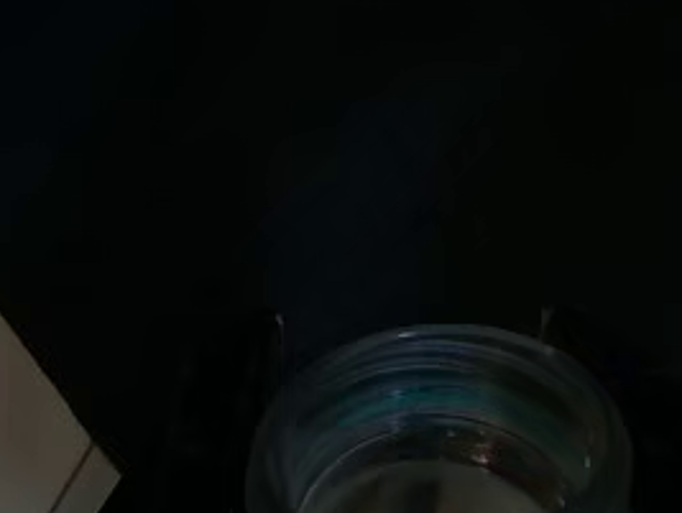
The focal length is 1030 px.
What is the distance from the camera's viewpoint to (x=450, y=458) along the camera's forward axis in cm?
9.0

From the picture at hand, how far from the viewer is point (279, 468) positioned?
8.1 cm

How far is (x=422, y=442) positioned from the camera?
0.294 ft

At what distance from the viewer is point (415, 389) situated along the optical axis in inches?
3.47

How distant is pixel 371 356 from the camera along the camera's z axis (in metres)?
0.087

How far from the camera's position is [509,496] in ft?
0.291

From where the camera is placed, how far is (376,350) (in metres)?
0.087

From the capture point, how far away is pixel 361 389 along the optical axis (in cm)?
8.7

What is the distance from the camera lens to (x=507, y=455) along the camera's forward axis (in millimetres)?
88
